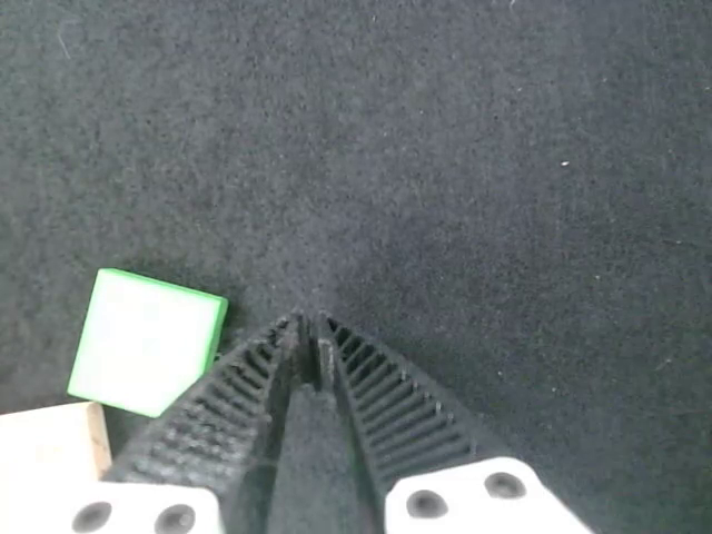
[INFO] the green square at (146, 339) camera range: 13.7 cm.
[INFO] the spot at pixel (639, 62) camera range: 13.7 cm.
[INFO] the spot at pixel (535, 272) camera range: 13.8 cm.
[INFO] the spot at pixel (125, 382) camera range: 13.7 cm.
[INFO] the spot at pixel (595, 506) camera range: 13.6 cm.
[INFO] the spot at pixel (284, 307) camera range: 14.3 cm.
